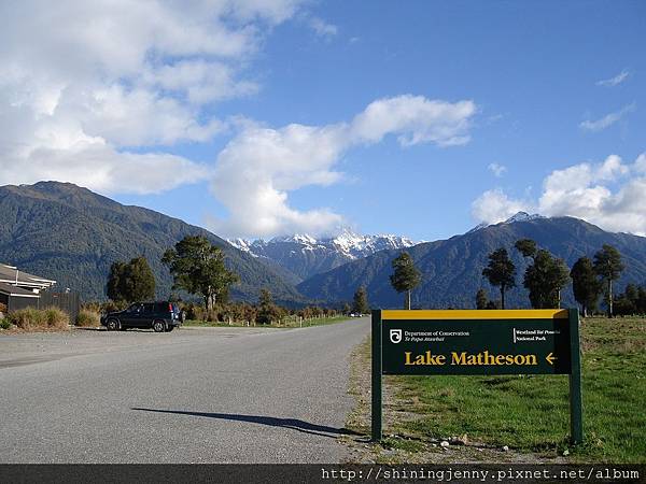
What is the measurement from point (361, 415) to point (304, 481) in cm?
397

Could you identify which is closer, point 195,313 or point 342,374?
point 342,374

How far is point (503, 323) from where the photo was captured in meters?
8.51

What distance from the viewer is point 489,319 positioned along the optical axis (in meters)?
8.56

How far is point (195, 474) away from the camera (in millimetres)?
6449

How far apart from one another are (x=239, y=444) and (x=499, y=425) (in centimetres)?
376

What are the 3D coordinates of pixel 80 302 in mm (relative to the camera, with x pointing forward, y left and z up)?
(45844, 17009, -4262)

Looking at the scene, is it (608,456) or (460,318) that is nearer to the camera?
(608,456)

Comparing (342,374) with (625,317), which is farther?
(625,317)

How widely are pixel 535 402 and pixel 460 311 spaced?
3696mm

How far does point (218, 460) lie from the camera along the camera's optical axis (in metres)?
7.00

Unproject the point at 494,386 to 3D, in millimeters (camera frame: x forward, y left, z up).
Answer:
(13992, -3672, -3096)

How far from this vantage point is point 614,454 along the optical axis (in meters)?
7.33

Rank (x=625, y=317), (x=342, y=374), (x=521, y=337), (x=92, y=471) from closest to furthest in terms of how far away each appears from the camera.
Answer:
(x=92, y=471)
(x=521, y=337)
(x=342, y=374)
(x=625, y=317)

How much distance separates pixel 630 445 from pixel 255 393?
6.68m

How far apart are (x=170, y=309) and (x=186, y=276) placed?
116 ft

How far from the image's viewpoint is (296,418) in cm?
962

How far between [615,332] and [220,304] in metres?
48.6

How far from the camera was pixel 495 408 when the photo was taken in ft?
35.3

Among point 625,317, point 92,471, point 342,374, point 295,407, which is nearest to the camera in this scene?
point 92,471

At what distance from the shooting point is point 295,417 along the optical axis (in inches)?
382

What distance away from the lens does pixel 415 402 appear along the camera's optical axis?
11852 mm

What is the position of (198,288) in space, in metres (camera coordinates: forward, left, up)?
(77.56, 14.74, -5.55)
